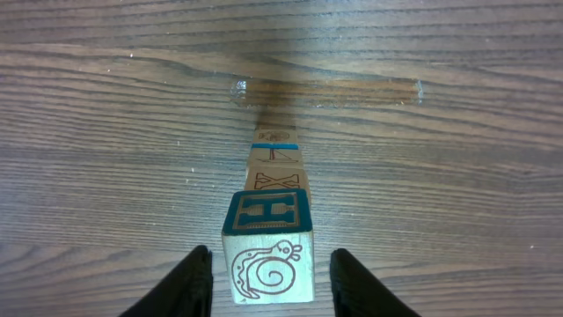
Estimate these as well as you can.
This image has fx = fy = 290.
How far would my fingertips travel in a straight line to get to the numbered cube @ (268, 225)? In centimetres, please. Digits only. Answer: 1.3
